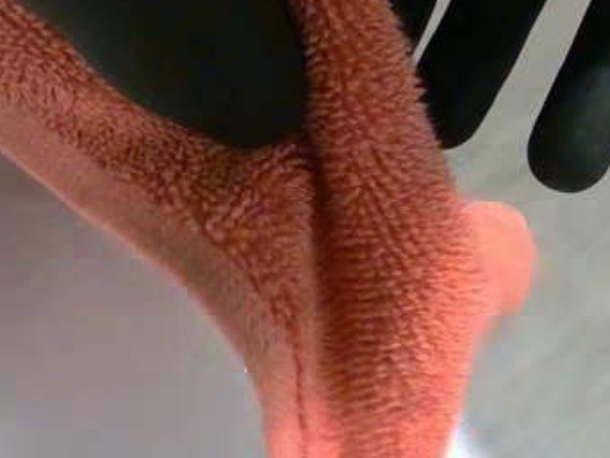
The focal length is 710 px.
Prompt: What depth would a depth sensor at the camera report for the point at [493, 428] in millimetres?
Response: 559 mm.

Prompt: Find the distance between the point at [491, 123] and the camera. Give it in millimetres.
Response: 559 mm.

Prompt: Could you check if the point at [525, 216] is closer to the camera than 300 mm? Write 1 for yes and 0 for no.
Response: 0

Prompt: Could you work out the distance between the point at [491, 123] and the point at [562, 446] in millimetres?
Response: 255 mm.

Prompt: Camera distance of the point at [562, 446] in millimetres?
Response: 534 mm.

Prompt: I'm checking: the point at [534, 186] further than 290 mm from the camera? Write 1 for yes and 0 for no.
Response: 1

